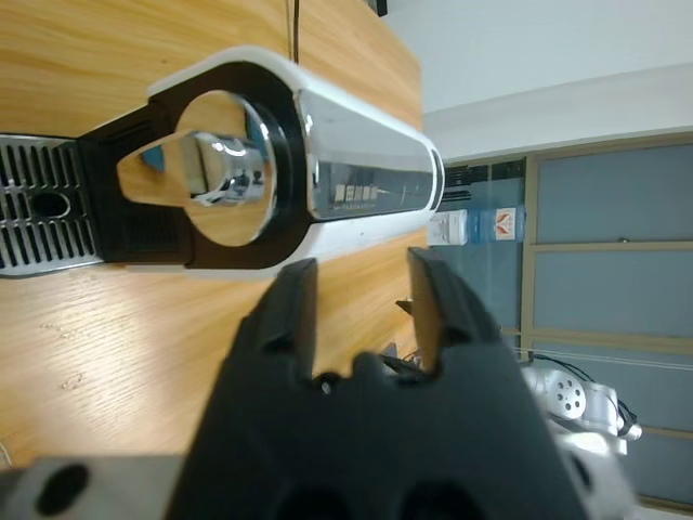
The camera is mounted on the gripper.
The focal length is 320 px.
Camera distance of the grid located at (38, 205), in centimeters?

approximately 19.1 cm

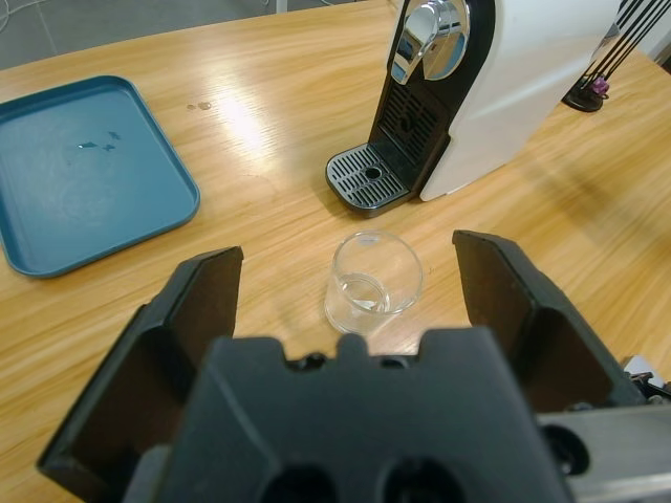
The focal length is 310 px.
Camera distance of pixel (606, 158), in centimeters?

approximately 49.0 cm

